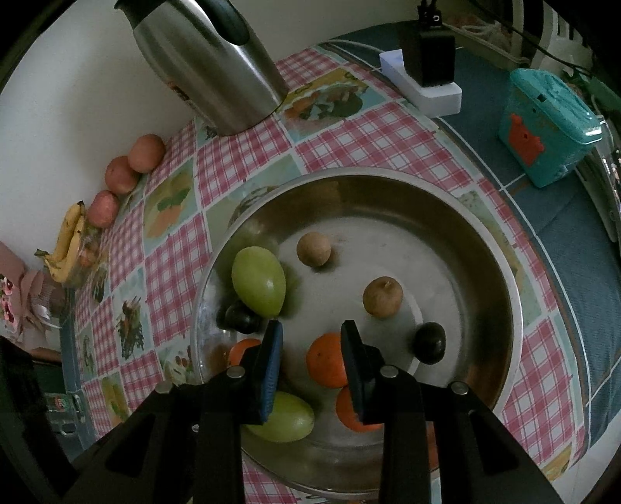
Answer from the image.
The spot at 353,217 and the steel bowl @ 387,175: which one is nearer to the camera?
The steel bowl @ 387,175 is the nearer one.
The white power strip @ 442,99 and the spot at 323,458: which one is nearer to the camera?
The spot at 323,458 is the nearer one.
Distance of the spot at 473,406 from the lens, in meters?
Its depth is about 0.055 m.
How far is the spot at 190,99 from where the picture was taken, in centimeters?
It's about 20.7 cm away.
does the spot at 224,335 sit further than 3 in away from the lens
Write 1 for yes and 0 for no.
1
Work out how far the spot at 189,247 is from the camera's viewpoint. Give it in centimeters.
24.2 cm.
